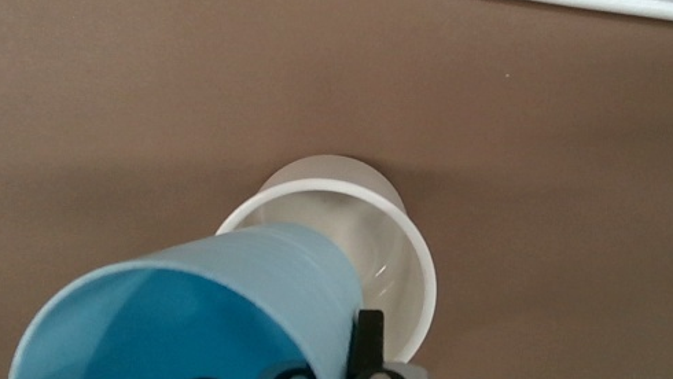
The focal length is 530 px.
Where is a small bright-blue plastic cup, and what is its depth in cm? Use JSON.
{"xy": [234, 305], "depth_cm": 19.5}
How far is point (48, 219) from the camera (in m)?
0.285
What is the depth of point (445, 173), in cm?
29.3
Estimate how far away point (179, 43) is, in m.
0.274
